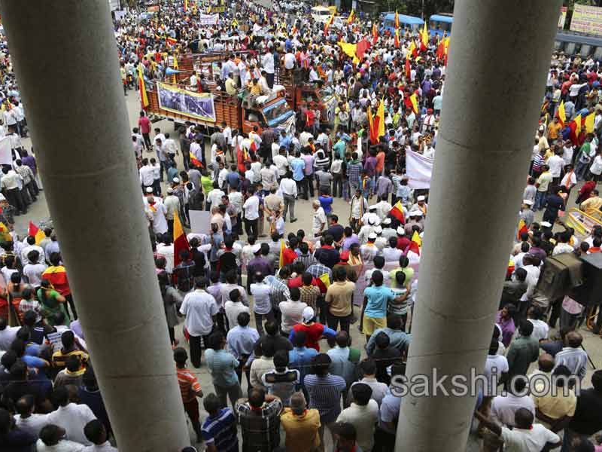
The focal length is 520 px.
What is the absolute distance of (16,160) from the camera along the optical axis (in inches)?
576

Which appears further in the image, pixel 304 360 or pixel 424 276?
pixel 304 360

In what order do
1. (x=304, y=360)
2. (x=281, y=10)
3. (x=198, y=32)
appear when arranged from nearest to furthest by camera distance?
1. (x=304, y=360)
2. (x=198, y=32)
3. (x=281, y=10)

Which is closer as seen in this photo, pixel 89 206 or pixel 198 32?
pixel 89 206

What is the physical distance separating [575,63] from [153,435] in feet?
88.4

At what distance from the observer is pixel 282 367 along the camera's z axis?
5.61 m

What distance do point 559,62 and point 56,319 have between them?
2639 centimetres

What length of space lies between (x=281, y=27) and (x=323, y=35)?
313 centimetres

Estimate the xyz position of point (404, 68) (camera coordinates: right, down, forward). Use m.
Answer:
(4.58, -6.99, 23.41)

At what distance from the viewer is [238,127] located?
16.6 meters

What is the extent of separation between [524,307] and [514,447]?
3.63 meters

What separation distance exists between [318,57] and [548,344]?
71.9 ft

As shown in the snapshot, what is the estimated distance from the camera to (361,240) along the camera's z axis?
957 cm

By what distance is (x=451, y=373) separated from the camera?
15.4ft

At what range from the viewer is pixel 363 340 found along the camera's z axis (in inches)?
342

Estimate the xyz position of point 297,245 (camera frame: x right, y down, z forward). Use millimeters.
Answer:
(-58, 318, 8683)

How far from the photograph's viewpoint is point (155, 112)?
18.5 metres

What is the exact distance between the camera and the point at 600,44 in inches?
1197

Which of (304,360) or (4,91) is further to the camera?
(4,91)

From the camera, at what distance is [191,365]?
8.02m

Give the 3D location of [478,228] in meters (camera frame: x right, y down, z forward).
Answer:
(1.33, 0.02, 3.98)

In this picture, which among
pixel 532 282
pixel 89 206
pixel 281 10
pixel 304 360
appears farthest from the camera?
pixel 281 10

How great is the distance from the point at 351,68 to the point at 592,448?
2189cm
